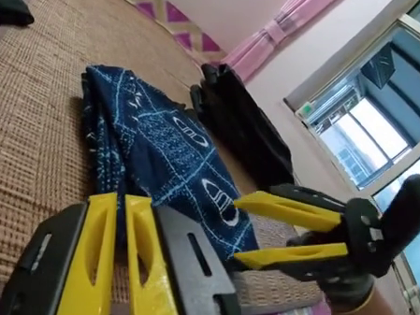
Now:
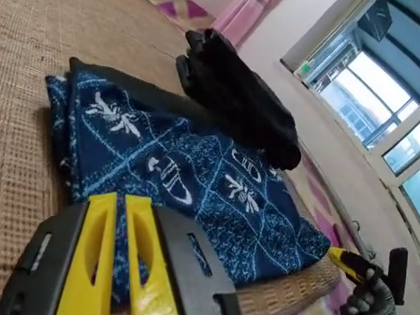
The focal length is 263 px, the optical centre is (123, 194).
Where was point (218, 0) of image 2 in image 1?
[232, 37]
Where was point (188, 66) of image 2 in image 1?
[201, 95]
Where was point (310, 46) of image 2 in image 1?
[313, 87]
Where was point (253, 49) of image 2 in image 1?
[259, 86]
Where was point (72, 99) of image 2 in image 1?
moved
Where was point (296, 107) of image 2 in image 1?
[293, 144]
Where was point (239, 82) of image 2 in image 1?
[245, 113]
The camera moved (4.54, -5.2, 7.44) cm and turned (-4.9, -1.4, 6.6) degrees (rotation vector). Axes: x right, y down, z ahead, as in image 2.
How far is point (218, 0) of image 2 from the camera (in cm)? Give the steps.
Same point in image 1: (232, 37)
Lens distortion: too large to triangulate
Depth: about 176.2 cm
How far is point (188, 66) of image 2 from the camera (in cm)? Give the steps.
Same point in image 1: (201, 95)
Lens distortion: too large to triangulate
Depth: about 73.1 cm
